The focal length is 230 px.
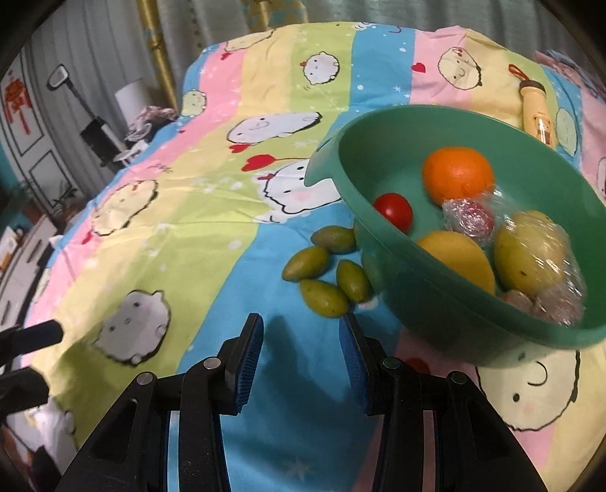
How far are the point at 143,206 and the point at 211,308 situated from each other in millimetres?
222

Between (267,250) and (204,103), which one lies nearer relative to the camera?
(267,250)

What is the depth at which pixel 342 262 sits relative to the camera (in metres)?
0.143

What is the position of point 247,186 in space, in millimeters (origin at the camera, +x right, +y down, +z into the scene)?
(-57, -76, 234)

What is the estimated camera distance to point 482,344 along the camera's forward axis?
6.4cm

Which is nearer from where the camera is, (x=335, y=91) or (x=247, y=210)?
(x=247, y=210)

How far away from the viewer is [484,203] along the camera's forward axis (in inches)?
5.07

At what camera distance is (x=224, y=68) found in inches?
15.56

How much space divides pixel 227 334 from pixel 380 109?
190mm

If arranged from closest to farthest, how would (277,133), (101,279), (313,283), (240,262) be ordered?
(313,283)
(240,262)
(101,279)
(277,133)

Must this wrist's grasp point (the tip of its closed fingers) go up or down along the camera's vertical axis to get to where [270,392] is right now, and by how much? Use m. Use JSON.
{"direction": "down", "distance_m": 0.033}

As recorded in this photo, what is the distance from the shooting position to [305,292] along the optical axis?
13.5 centimetres

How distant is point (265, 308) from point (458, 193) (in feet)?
0.523

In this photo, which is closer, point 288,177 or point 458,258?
point 458,258

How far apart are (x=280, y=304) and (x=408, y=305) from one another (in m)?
0.080

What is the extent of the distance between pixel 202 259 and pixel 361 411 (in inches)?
6.22

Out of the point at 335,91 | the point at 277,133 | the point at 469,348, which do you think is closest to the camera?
the point at 469,348

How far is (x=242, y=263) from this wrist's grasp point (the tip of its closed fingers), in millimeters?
68

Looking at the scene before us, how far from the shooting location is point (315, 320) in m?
0.131

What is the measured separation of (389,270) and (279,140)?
11.26 inches

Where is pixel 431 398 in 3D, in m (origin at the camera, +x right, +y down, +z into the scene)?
(0.044, 0.047, 0.060)

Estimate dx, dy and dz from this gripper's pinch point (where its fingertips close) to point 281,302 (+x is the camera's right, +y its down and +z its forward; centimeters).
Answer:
(-1.3, -1.0, 1.4)

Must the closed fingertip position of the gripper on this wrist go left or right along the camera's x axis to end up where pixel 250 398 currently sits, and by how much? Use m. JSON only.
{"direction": "left", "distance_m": 0.028}

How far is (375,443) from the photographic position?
3.17 inches

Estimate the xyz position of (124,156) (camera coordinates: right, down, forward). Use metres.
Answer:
(-0.530, -0.307, 0.501)

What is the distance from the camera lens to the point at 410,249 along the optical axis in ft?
0.197

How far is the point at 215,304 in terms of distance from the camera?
0.150 meters
